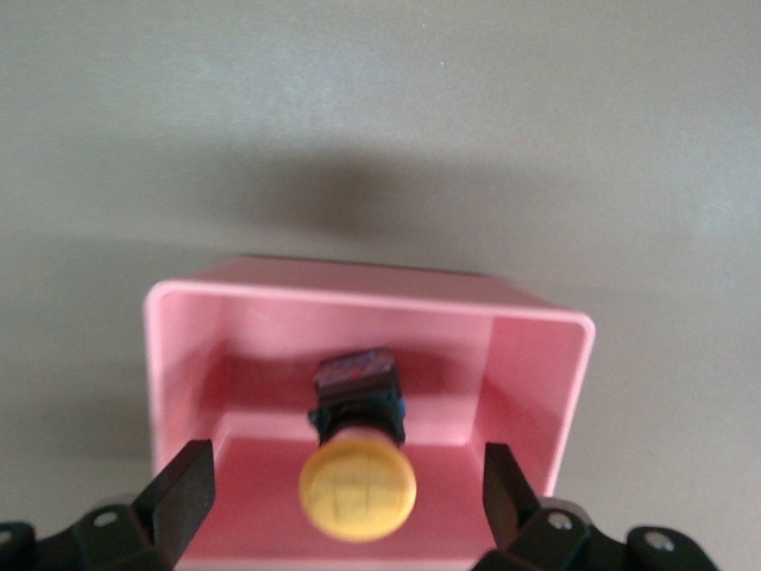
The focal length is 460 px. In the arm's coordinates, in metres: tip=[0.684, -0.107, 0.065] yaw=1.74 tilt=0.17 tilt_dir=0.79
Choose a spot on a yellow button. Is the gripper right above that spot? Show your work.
Yellow button: at (357, 488)
Going straight down, the gripper lands at: (353, 454)
Gap right in the picture ≈ 0.000 m
Gap up in the picture ≈ -0.003 m
Picture right, in the arm's axes = (cos(yaw), sin(yaw)) = (cos(1.74), sin(1.74)) = (-0.168, 0.986)
Picture up, in the arm's axes = (-sin(yaw), cos(yaw)) = (-0.986, -0.168)
Move = gap right · picture right + gap up · picture up = 0.000 · (-0.168, 0.986) + (-0.003) · (-0.986, -0.168) = (0.003, 0.001) m
Target = tip + move = (0.684, -0.107) + (0.003, 0.001) = (0.687, -0.106) m
Distance to move = √(0.003² + 0.001²) = 0.003 m
Lined up (within 0.02 m)? 0.003 < 0.02, so yes
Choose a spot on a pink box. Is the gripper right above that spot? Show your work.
Pink box: at (535, 356)
Going straight down, the gripper lands at: (353, 454)
Gap right in the picture ≈ 0.077 m
Gap up in the picture ≈ 0.022 m
Picture right, in the arm's axes = (cos(yaw), sin(yaw)) = (cos(1.74), sin(1.74)) = (-0.168, 0.986)
Picture up, in the arm's axes = (-sin(yaw), cos(yaw)) = (-0.986, -0.168)
Move = gap right · picture right + gap up · picture up = 0.077 · (-0.168, 0.986) + 0.022 · (-0.986, -0.168) = (-0.035, 0.072) m
Target = tip + move = (0.684, -0.107) + (-0.035, 0.072) = (0.649, -0.035) m
Distance to move = √((-0.035)² + 0.072²) = 0.080 m
Lined up (within 0.02 m)? 0.080 ≥ 0.02, so no
